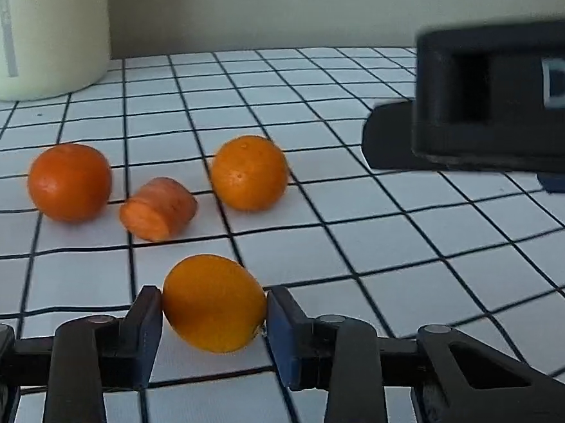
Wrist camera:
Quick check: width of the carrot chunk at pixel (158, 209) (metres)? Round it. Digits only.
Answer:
0.03
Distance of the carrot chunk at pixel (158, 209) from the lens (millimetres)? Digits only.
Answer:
208
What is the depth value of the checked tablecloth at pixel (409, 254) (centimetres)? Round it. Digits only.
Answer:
21
